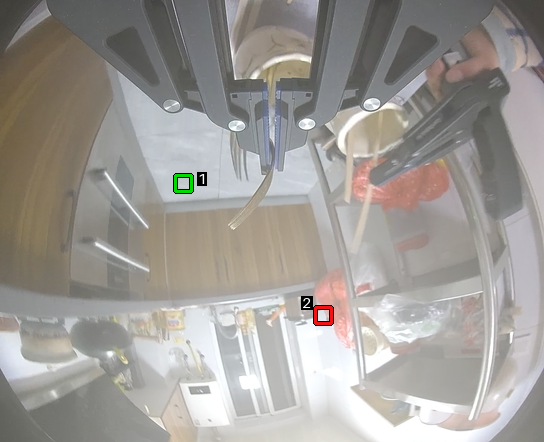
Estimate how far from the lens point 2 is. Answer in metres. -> 1.666
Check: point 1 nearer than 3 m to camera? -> yes
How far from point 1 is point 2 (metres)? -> 1.560
